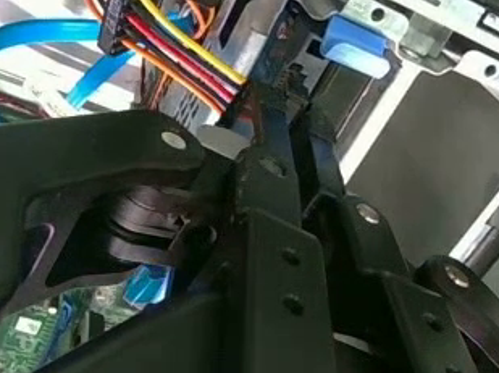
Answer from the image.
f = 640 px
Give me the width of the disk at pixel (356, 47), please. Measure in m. Approx. 0.010 metres
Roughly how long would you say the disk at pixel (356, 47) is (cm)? Approx. 1.7 centimetres
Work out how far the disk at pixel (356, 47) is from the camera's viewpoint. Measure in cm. Approx. 15.4 centimetres
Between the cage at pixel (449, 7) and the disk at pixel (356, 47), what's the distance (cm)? Approx. 2.3 centimetres
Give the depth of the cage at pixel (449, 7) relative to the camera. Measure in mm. Approx. 144 millimetres
